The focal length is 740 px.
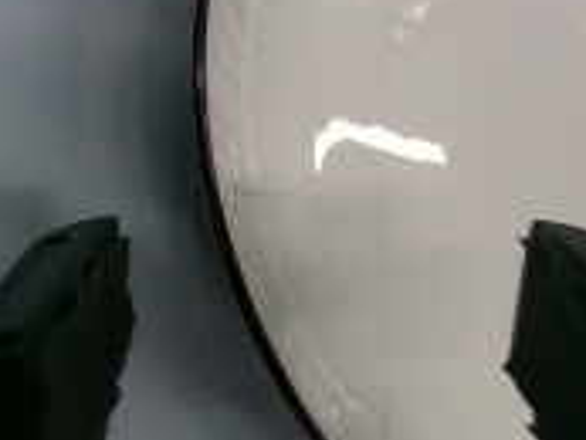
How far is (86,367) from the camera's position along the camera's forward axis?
0.08 metres

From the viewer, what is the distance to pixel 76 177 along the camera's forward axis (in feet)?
0.41

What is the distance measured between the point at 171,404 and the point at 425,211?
0.07 m

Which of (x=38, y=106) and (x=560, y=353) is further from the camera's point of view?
(x=38, y=106)

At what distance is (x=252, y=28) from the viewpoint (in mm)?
146

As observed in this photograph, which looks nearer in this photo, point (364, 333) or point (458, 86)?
point (364, 333)

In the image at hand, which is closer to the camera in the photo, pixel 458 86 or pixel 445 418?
pixel 445 418

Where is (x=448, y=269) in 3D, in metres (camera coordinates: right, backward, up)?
(0.034, -0.164, -0.011)

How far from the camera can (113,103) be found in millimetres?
131

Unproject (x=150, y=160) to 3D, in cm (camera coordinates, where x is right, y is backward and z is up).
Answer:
(-2.6, -13.3, 1.1)

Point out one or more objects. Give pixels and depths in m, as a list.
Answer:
- plate [519,99]: 0.185 m

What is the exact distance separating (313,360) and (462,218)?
0.05 meters

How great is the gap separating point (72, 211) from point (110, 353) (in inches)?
1.65

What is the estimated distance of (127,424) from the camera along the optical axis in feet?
0.40

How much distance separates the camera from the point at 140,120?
0.13m

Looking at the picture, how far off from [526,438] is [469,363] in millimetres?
22

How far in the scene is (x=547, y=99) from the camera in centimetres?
19.0

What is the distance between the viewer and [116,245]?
0.306 ft
